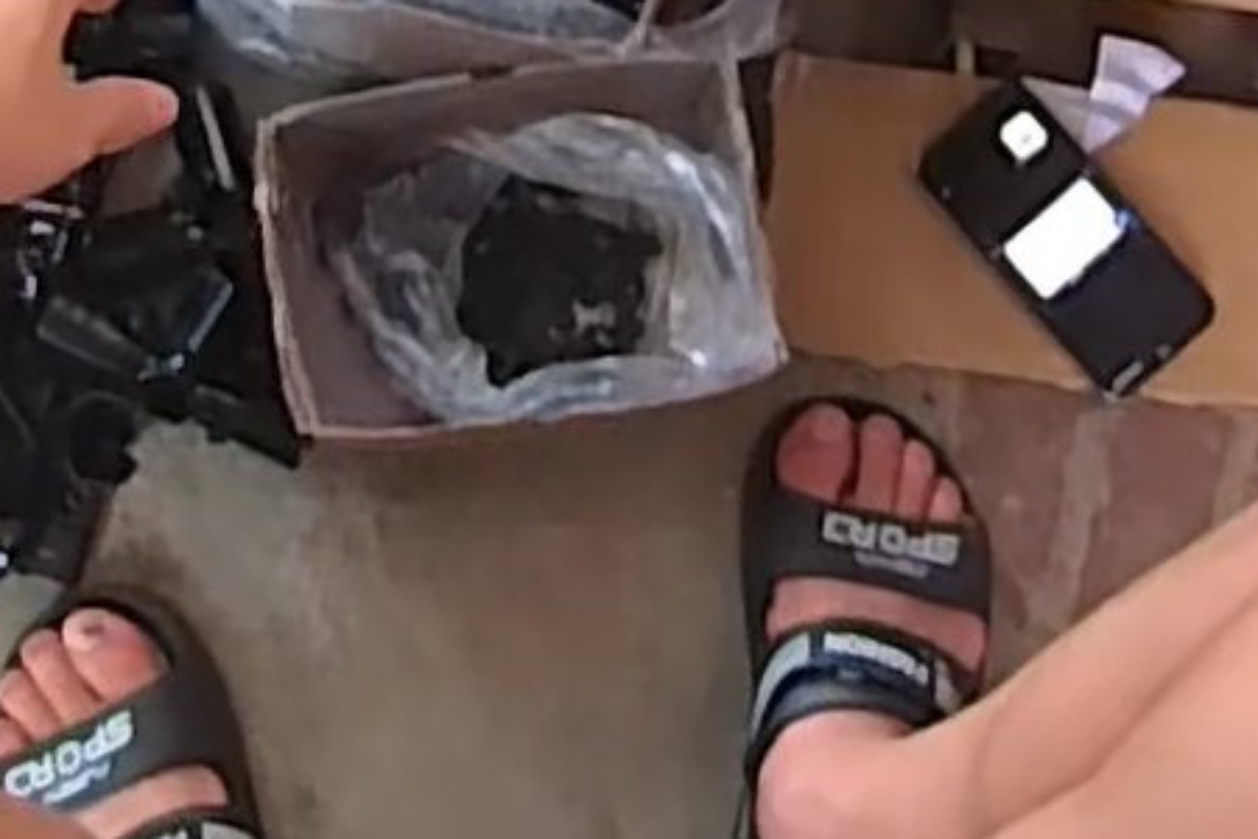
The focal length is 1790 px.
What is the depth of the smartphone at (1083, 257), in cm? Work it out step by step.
Edge pixels: (957, 114), (1173, 361)
True span across the line of sight ~ 15.2 cm
Span in pixels = sqrt((1173 - 957)**2 + (361 - 114)**2) = 328 px
Distance from the camera = focal length * true span / span in pixels = 1790 * 15.2 / 328 = 83.0 cm
